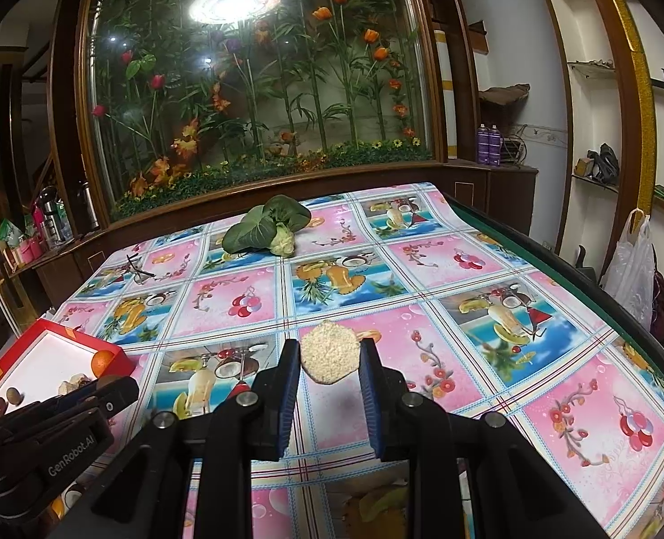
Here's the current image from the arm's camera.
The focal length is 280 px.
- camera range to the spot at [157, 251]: 45.8 centimetres.
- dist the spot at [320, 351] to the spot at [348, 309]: 14.7 centimetres.
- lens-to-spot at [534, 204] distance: 123.6 centimetres.
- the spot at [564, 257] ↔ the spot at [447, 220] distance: 99.6 centimetres.
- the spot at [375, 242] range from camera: 40.3 centimetres.
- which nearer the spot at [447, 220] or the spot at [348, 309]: The spot at [348, 309].
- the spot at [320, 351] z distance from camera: 12.3 centimetres.
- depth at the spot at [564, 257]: 93.9 centimetres.
